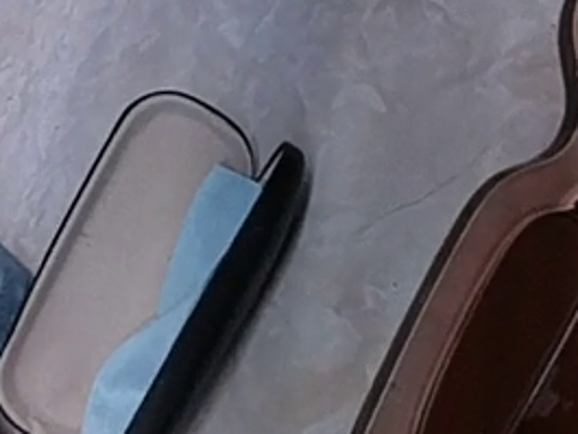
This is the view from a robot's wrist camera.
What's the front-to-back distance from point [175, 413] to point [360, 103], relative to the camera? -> About 5.1 cm.
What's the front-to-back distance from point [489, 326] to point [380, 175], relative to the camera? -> About 18.4 cm.
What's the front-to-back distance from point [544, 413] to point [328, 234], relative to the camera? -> About 19.0 cm.
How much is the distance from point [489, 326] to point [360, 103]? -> Around 21.0 cm.
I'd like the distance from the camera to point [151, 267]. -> Estimated at 32.1 cm.
